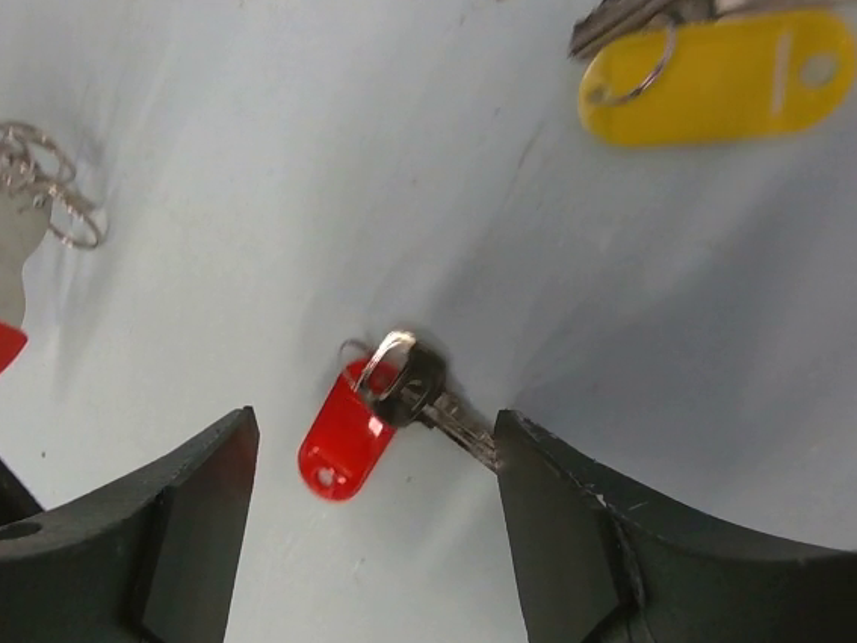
> To make space for a caption beside the yellow-tagged key at x=764, y=76, away from the red tag at x=348, y=439, should the image be padded on the right or left edge?
Right
> A scanner reads this picture one horizontal line at a time, beginning with the bottom line. Which of the yellow-tagged key at x=764, y=76 or the red tag at x=348, y=439 does it reach first?
The red tag
> Spin the picture half a turn in its own plane. Which side of the yellow-tagged key at x=764, y=76 is the red tag at x=348, y=439 on then, left or right?
Right
> Which is nearer to bumping into the top border of the picture: the red tag at x=348, y=439 or the yellow-tagged key at x=764, y=76?
The yellow-tagged key
